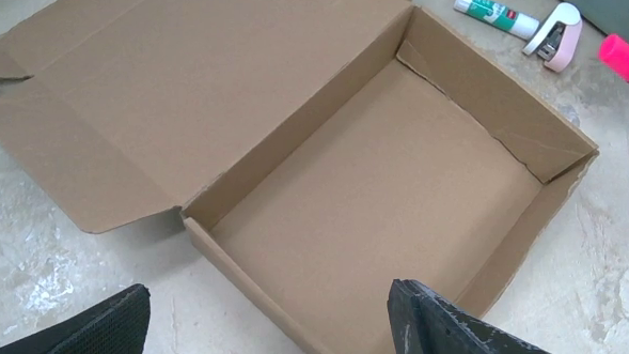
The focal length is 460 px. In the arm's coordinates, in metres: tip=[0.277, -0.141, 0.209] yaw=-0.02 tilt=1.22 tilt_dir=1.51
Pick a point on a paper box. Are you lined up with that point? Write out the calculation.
Paper box: pixel (248, 93)
Going straight down, the gripper lands at: (256, 346)
Error right in the picture: about -0.013 m
Error up in the picture: about 0.173 m
Picture right, in the arm's axes = (cos(yaw), sin(yaw)) = (cos(-0.02), sin(-0.02)) = (1.000, -0.020)
Picture up, in the arm's axes = (-sin(yaw), cos(yaw)) = (0.020, 1.000)
Move = error right * picture right + error up * picture up = -0.013 * (1.000, -0.020) + 0.173 * (0.020, 1.000) = (-0.010, 0.173) m
Goal = tip + move = (0.277, -0.141) + (-0.010, 0.173) = (0.267, 0.032) m
Distance to move = sqrt((-0.010)^2 + 0.173^2) = 0.173 m
Lined up (within 0.02 m)? 0.173 >= 0.02, so no
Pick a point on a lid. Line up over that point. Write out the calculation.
Lid: pixel (169, 70)
Going straight down, the gripper lands at: (256, 346)
Error right in the picture: about -0.075 m
Error up in the picture: about 0.199 m
Picture right, in the arm's axes = (cos(yaw), sin(yaw)) = (cos(-0.02), sin(-0.02)) = (1.000, -0.020)
Picture up, in the arm's axes = (-sin(yaw), cos(yaw)) = (0.020, 1.000)
Move = error right * picture right + error up * picture up = -0.075 * (1.000, -0.020) + 0.199 * (0.020, 1.000) = (-0.071, 0.201) m
Goal = tip + move = (0.277, -0.141) + (-0.071, 0.201) = (0.206, 0.060) m
Distance to move = sqrt((-0.071)^2 + 0.201^2) = 0.213 m
Lined up to begin with (within 0.02 m)? 0.213 >= 0.02, so no
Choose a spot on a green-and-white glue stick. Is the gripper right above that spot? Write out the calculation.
Green-and-white glue stick: pixel (492, 13)
Going straight down, the gripper lands at: (256, 346)
Error right in the picture: about 0.218 m
Error up in the picture: about 0.312 m
Picture right, in the arm's axes = (cos(yaw), sin(yaw)) = (cos(-0.02), sin(-0.02)) = (1.000, -0.020)
Picture up, in the arm's axes = (-sin(yaw), cos(yaw)) = (0.020, 1.000)
Move = error right * picture right + error up * picture up = 0.218 * (1.000, -0.020) + 0.312 * (0.020, 1.000) = (0.224, 0.308) m
Goal = tip + move = (0.277, -0.141) + (0.224, 0.308) = (0.501, 0.167) m
Distance to move = sqrt(0.224^2 + 0.308^2) = 0.381 m
Lined up (within 0.02 m)? 0.381 >= 0.02, so no
